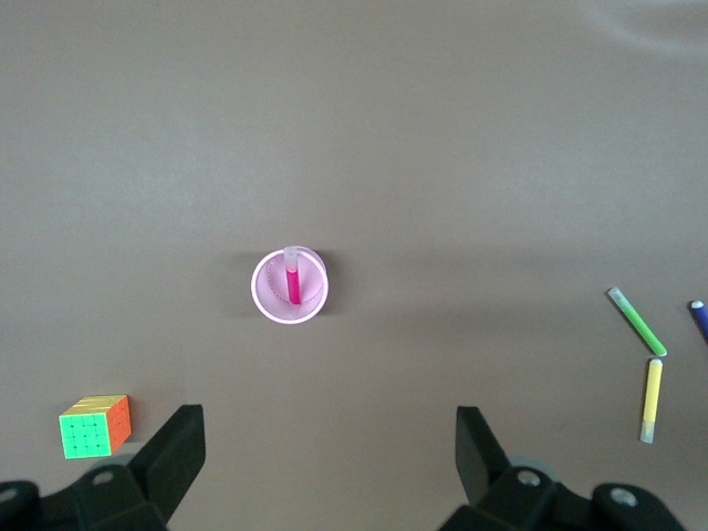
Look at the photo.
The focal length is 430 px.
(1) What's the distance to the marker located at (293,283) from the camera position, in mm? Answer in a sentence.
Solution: The estimated depth of the marker located at (293,283) from the camera is 545 mm.
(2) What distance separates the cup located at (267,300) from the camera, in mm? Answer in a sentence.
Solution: Looking through the camera, the cup located at (267,300) is about 538 mm away.
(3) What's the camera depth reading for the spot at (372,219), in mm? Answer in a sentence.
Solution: Seen from the camera, the spot at (372,219) lies at a depth of 601 mm.
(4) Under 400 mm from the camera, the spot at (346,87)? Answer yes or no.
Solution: no
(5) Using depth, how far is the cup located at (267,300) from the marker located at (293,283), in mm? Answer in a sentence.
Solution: The distance of the cup located at (267,300) from the marker located at (293,283) is about 39 mm.
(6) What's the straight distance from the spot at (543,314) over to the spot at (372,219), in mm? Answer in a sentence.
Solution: The spot at (543,314) and the spot at (372,219) sit about 291 mm from each other.
